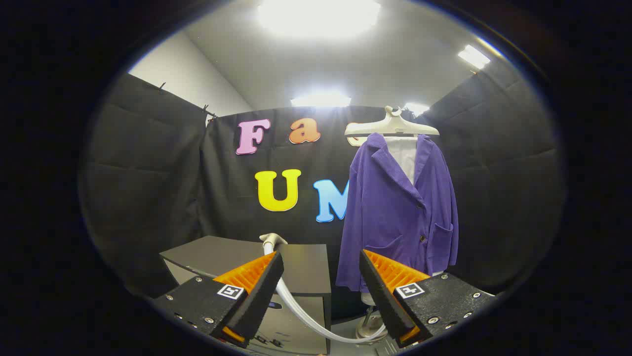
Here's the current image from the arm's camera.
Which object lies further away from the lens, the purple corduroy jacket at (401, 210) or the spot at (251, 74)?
The spot at (251, 74).
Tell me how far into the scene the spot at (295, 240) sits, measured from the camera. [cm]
97.9 centimeters.
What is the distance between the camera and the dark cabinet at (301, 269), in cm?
34.5 centimeters.
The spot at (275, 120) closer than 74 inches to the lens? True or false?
True.
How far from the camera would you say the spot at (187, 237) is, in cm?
72.4 centimeters.
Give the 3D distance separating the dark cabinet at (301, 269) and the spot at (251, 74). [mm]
3004 millimeters.
